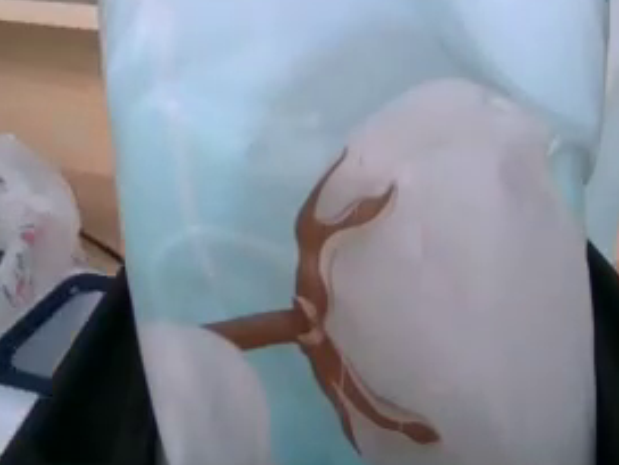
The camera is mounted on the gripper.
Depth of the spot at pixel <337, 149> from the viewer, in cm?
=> It's about 8.2 cm away.
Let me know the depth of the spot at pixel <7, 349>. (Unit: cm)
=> Somewhere near 32.7 cm.
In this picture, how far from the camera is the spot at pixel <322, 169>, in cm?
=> It's 8.2 cm away.
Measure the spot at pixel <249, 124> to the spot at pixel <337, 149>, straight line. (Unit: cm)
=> ~1.0 cm
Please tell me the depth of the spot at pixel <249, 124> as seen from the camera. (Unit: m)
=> Close to 0.083 m.
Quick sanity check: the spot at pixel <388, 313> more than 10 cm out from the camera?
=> no
